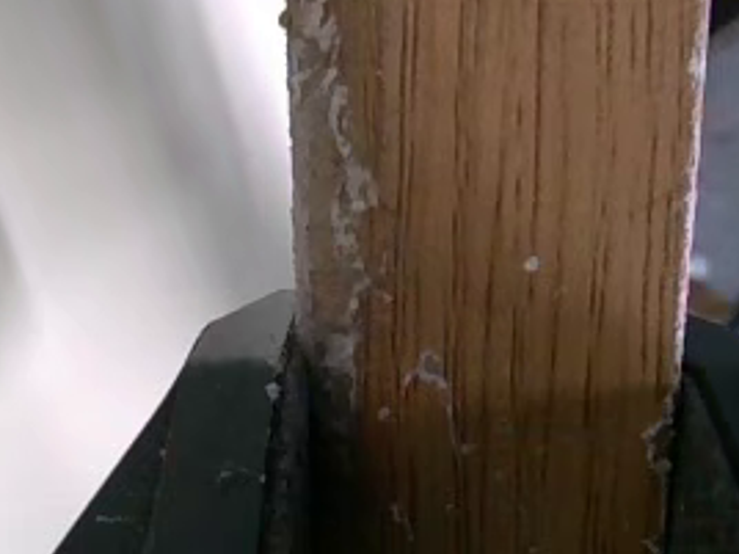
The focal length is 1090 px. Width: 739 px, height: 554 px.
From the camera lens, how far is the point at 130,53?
24.2cm

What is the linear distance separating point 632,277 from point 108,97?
6.90 inches

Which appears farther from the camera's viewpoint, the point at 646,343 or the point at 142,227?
the point at 142,227

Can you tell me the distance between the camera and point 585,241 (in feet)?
0.237

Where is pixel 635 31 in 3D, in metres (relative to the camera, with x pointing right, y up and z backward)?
(0.017, 0.016, -0.069)

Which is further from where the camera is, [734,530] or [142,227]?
[142,227]

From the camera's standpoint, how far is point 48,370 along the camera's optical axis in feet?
0.619

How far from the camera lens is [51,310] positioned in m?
0.193

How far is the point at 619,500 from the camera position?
77mm

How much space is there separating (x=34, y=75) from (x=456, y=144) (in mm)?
149

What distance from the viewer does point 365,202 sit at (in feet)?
0.238

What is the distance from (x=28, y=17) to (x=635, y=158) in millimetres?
158

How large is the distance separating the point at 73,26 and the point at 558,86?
169mm

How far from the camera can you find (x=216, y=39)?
294 millimetres

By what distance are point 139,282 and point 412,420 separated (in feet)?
0.524

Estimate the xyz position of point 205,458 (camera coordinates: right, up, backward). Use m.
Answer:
(-0.010, -0.011, -0.068)

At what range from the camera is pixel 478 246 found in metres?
0.072

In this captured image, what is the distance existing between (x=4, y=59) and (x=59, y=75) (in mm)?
20

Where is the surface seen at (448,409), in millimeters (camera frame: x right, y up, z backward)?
(5, -9, -75)

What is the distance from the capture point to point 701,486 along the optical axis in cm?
7.2
